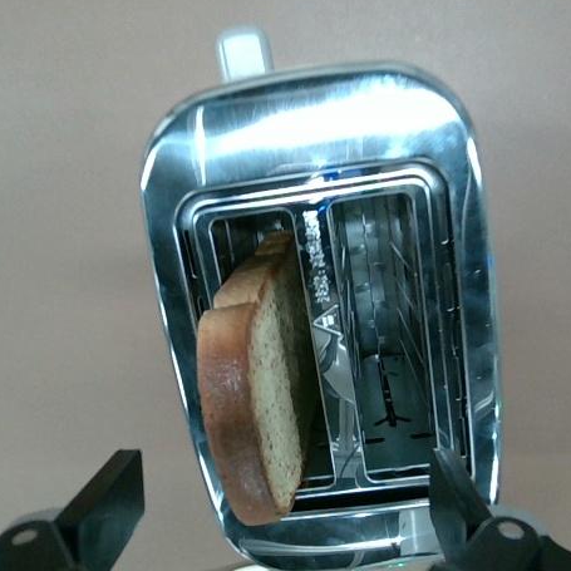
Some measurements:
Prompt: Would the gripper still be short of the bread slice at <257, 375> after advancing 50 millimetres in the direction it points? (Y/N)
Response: N.

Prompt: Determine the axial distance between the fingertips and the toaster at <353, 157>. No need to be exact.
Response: 4 centimetres or so.

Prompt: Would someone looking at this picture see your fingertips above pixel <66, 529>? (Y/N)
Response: Y.

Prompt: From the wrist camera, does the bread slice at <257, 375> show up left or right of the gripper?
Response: Left!

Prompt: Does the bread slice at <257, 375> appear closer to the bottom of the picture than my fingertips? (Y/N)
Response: N.

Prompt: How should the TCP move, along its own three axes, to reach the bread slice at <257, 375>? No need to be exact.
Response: It's 1 centimetre to the left, 2 centimetres up and 3 centimetres forward.

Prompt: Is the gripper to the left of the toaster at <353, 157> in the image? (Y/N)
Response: Y.

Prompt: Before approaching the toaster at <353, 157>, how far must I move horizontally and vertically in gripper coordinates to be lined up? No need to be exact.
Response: The alignment correction needed for the toaster at <353, 157> in the gripper frame is 2 centimetres right and 11 centimetres up.

